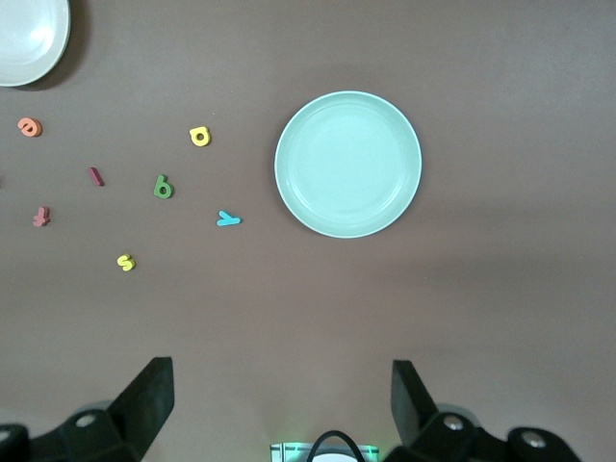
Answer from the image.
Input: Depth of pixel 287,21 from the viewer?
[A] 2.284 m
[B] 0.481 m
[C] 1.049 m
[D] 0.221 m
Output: [B]
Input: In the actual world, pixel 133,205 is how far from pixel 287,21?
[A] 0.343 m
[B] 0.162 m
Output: [A]
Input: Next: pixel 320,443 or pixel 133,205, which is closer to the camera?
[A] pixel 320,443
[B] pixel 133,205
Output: [B]
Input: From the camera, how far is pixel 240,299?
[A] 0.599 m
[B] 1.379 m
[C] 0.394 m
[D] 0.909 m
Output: [A]
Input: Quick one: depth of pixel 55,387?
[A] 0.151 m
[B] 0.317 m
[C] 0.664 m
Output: [C]
